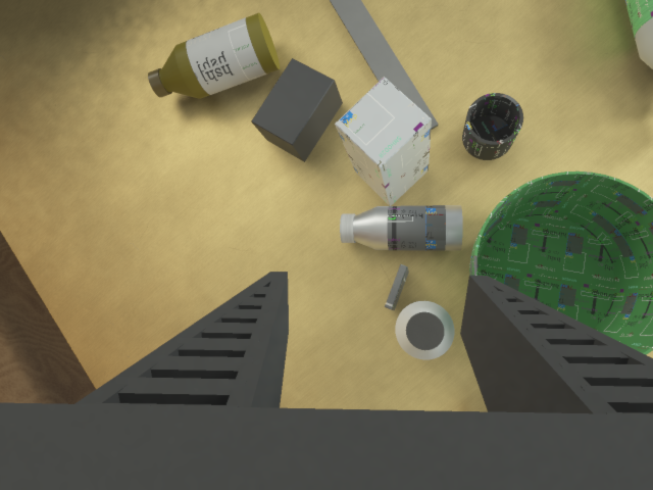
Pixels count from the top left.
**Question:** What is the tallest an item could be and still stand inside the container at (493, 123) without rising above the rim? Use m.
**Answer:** 0.043

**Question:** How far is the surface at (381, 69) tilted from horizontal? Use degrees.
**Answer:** 1

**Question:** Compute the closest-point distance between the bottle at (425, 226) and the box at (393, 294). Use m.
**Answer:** 0.017

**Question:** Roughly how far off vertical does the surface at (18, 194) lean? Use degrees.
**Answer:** 90

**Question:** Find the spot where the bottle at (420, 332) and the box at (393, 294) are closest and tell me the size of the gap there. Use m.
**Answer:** 0.009

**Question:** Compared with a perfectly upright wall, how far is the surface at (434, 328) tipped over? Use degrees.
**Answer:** 90

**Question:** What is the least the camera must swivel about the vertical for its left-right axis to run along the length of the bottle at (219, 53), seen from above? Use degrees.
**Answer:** 15

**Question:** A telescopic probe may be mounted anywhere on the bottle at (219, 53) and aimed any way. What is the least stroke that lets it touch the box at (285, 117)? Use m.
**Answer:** 0.025

